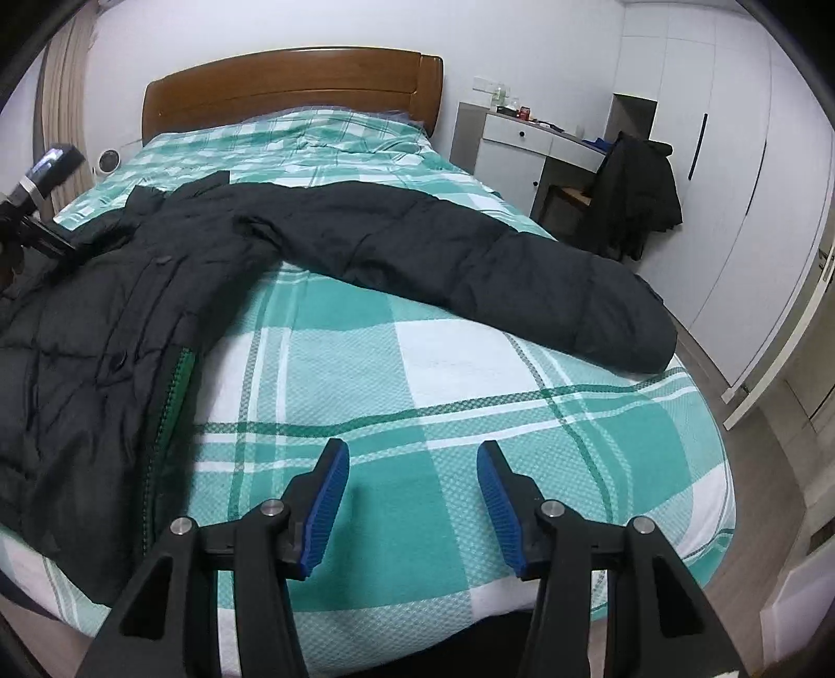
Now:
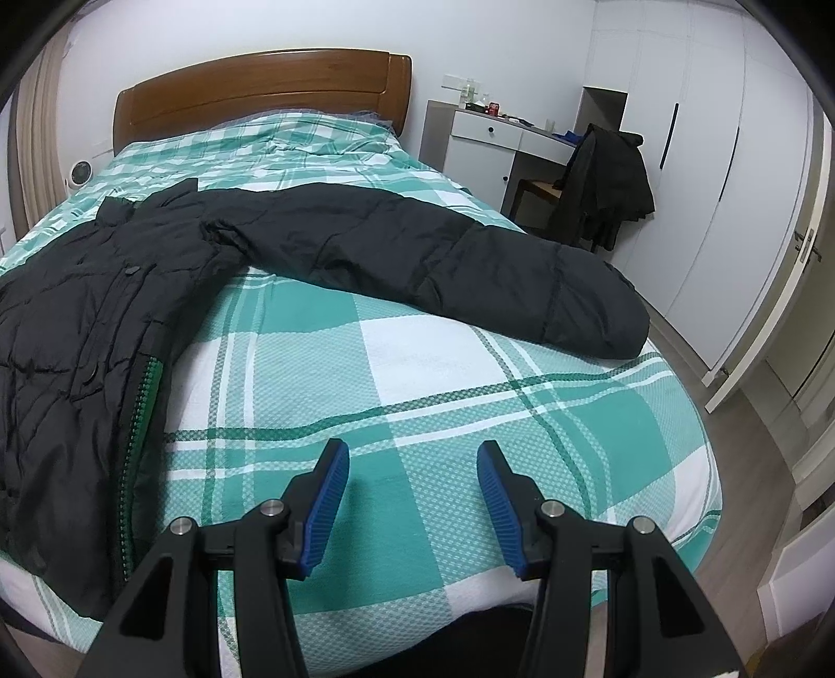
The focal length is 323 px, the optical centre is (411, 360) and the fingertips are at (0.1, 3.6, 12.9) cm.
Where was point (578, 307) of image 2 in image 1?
[608, 318]
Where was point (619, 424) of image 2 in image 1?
[643, 438]
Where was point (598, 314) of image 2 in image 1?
[627, 326]
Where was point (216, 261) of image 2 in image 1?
[249, 255]
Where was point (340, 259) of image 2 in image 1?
[375, 259]
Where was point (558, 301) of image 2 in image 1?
[589, 311]
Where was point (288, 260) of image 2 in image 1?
[321, 257]
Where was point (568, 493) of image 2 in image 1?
[592, 503]
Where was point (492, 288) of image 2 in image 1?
[525, 295]
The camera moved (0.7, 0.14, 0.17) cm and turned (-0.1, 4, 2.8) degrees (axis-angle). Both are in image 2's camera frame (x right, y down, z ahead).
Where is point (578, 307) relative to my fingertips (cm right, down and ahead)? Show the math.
Same point in image 1: (608, 318)
Lens distortion: too large to triangulate
Estimated depth ≈ 23.3 cm
Right of the camera ≈ 13.4 cm
Down from the camera ≈ -4.3 cm
Offset = (right, down, depth) − fingertips = (13.4, -4.3, 23.3) − (0.1, 3.6, 12.9) = (13.3, -7.9, 10.4) cm
Between the fingers? no
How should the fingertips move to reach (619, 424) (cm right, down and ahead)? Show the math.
Same point in image 1: (643, 438)
Lens distortion: too large to triangulate
Estimated depth ≈ 17.1 cm
Right of the camera ≈ 13.1 cm
Down from the camera ≈ 4.1 cm
Offset = (right, down, depth) − fingertips = (13.1, 4.1, 17.1) − (0.1, 3.6, 12.9) = (13.0, 0.5, 4.2) cm
Between the fingers? no
